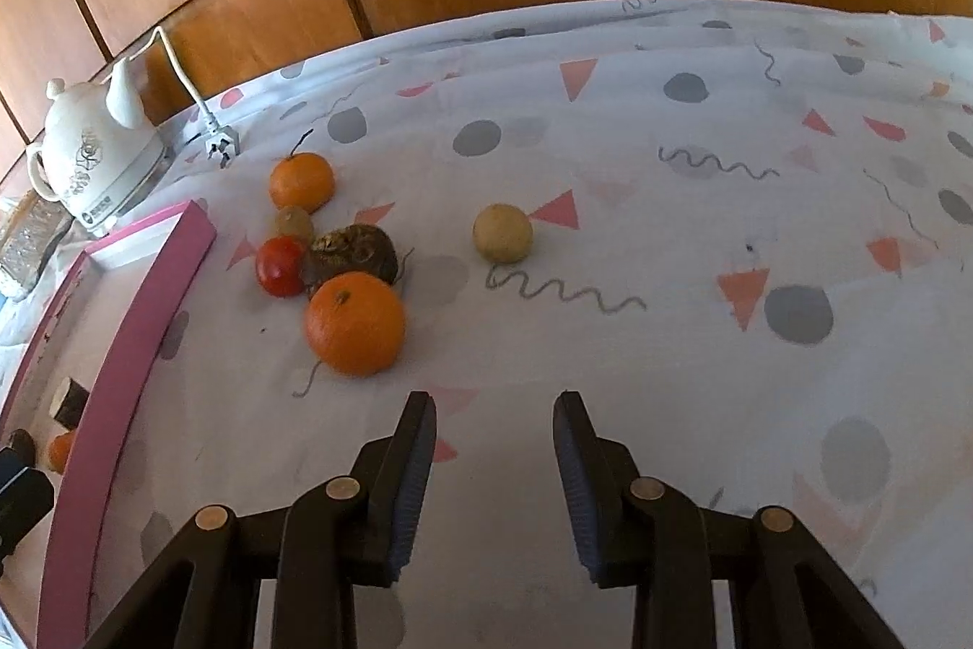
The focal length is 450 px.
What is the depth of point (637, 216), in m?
0.192
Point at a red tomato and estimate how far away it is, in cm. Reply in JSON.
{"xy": [280, 255], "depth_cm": 19.4}
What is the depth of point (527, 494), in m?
0.124
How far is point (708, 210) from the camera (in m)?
0.185
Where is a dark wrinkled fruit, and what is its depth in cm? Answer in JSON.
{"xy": [364, 248], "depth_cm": 18.6}
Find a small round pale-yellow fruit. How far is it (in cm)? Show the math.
Position in the image: (501, 232)
Edges: (473, 233), (533, 233)
Apparent size = 533 − 473 = 60 px
Physical size ≈ 2.5 cm
Distance from the camera = focal length × physical size / apparent size = 450 × 2.5 / 60 = 18.8 cm
